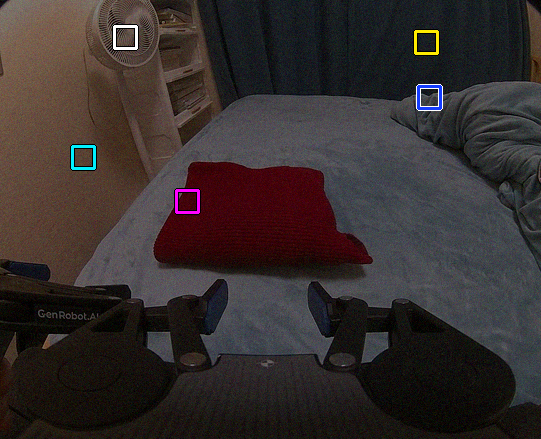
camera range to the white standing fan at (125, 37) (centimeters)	56.9
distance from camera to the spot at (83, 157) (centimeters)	80.2
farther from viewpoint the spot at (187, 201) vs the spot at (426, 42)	spot at (426, 42)
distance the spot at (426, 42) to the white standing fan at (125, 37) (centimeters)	140.9
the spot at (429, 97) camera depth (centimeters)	76.3
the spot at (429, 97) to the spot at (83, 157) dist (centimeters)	142.0
